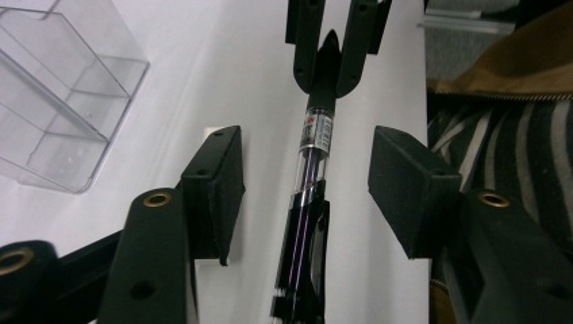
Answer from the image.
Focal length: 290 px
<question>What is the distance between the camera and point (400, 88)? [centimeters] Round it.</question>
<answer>23 cm.</answer>
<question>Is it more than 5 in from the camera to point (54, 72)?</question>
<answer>Yes.</answer>
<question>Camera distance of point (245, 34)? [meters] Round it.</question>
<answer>0.27 m.</answer>
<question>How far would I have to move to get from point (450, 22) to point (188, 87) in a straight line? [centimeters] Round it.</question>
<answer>130 cm.</answer>
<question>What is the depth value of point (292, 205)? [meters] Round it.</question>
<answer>0.10 m.</answer>
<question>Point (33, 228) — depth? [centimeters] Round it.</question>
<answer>20 cm.</answer>
